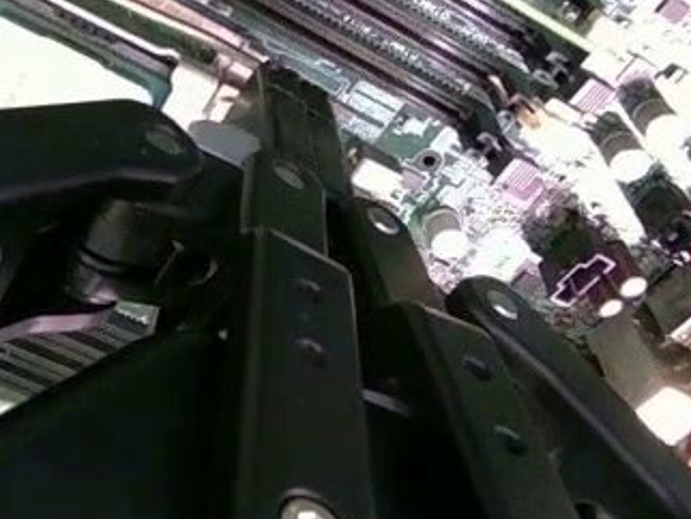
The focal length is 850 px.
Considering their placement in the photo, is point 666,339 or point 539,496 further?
point 666,339

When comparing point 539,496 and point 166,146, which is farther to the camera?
point 166,146

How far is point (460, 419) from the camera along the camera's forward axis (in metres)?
0.09

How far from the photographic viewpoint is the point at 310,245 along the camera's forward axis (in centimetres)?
10.7

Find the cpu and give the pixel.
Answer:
[28, 52]

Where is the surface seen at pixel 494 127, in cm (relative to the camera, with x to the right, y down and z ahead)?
(2.9, -2.7, 17.3)

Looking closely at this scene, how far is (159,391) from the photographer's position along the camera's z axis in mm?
80

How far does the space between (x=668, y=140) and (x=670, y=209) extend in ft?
0.05

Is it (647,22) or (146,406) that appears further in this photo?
(647,22)

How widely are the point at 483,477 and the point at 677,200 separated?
12.8 centimetres

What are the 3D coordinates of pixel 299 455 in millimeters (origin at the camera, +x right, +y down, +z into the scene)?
(-4, 16, 72)

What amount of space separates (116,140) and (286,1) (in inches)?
2.69

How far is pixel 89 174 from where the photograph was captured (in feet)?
0.32

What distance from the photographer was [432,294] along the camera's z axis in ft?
0.39

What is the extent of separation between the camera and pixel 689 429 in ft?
0.68

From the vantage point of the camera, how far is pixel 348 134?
0.603 feet

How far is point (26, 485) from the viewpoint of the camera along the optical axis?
0.210 feet

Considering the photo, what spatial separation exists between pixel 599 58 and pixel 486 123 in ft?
0.08
